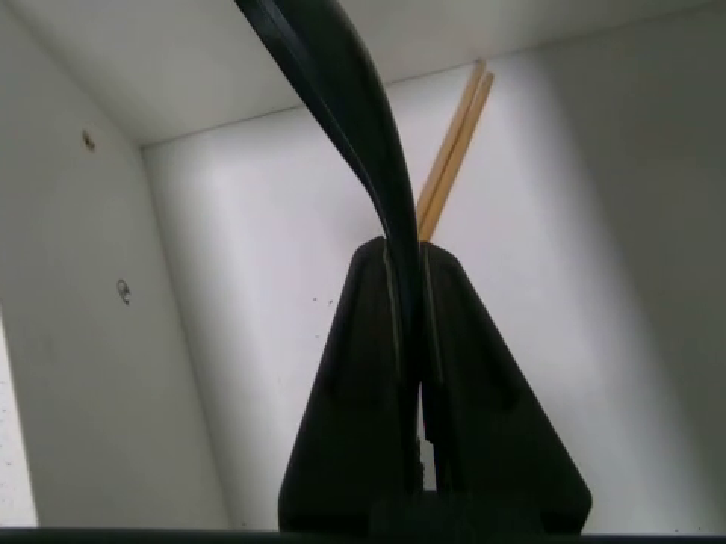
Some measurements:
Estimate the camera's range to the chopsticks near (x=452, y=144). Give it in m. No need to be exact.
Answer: About 0.27 metres
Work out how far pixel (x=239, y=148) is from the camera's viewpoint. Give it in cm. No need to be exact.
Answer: About 27 centimetres
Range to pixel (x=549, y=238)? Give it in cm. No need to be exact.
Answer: About 27 centimetres
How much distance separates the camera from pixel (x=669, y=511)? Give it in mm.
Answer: About 244 millimetres
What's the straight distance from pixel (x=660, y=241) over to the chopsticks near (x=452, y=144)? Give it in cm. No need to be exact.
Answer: About 12 centimetres
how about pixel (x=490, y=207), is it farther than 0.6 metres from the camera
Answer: No
